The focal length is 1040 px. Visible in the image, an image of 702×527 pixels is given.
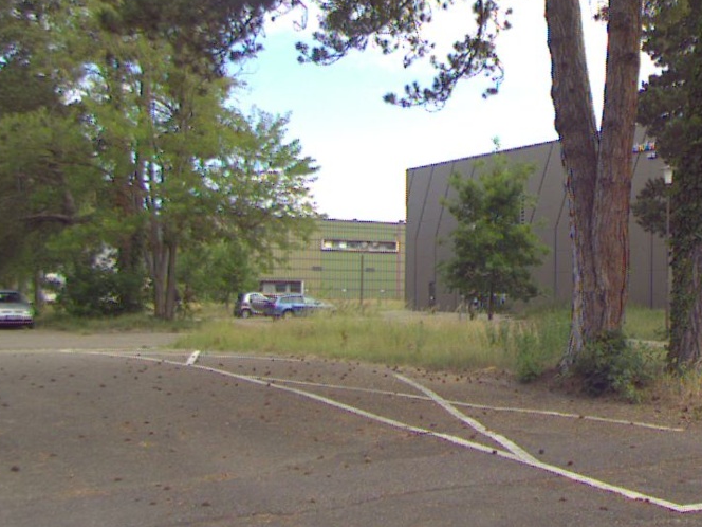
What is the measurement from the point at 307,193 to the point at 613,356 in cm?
2850

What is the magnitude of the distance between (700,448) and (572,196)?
5795mm

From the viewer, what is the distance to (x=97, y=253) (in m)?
44.6

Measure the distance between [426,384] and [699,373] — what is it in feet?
11.1

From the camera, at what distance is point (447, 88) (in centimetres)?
1949

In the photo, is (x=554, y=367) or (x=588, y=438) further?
(x=554, y=367)

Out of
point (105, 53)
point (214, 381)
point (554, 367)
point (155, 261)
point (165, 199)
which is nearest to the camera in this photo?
point (214, 381)

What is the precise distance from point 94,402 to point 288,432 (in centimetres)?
243

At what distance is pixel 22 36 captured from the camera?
152 ft

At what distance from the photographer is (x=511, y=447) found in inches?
344

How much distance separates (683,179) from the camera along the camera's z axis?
13.6m

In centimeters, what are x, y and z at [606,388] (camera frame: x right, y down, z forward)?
(318, 149, 1262)

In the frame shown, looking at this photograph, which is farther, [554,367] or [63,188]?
[63,188]

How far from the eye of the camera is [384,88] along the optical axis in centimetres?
1952

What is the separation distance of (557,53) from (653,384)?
4633 millimetres

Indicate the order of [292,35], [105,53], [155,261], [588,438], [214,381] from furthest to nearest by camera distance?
[105,53], [155,261], [292,35], [214,381], [588,438]

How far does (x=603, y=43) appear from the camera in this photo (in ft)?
44.1

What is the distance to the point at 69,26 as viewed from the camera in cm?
3970

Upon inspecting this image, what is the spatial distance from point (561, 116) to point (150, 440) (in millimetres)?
7567

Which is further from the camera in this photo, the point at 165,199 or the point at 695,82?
the point at 165,199

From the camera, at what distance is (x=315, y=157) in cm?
4200

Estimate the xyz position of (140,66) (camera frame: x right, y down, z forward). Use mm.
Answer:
(-9112, -8342, 47642)

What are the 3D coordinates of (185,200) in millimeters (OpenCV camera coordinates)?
(-6063, -2258, 40269)
